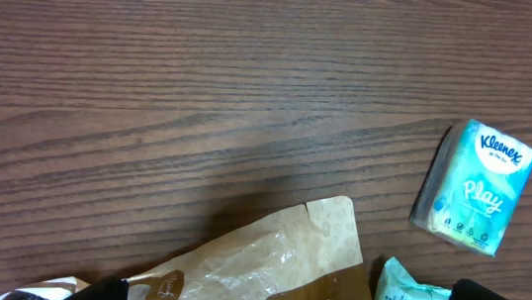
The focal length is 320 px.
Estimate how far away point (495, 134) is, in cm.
19.6
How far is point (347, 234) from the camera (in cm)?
19.3
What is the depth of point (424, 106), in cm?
22.2
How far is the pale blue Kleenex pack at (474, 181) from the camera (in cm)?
19.9
